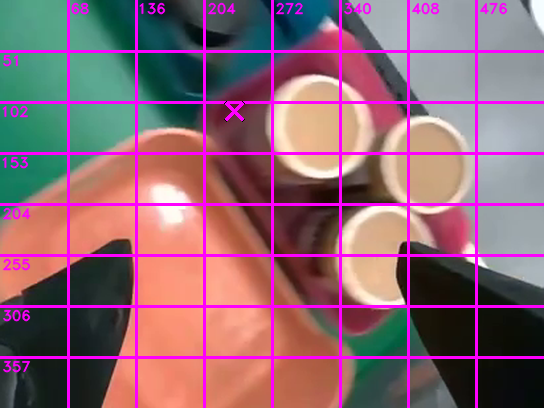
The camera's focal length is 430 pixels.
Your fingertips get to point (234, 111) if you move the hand 1 centimeter to the left, 0 centimeters up and 19 centimeters forward.
